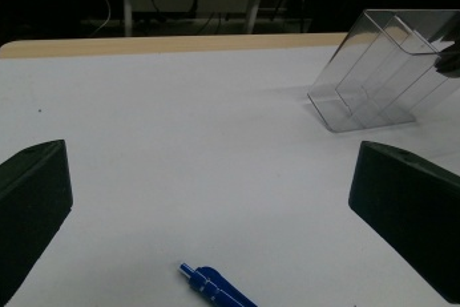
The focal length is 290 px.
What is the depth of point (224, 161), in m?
0.254
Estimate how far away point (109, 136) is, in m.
0.261
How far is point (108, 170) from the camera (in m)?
0.232
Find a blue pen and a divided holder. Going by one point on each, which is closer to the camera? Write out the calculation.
Blue pen: pixel (208, 283), depth ≈ 16.9 cm
Divided holder: pixel (380, 84), depth ≈ 28.9 cm
Compare the depths: 16.9 < 28.9
Closer: blue pen
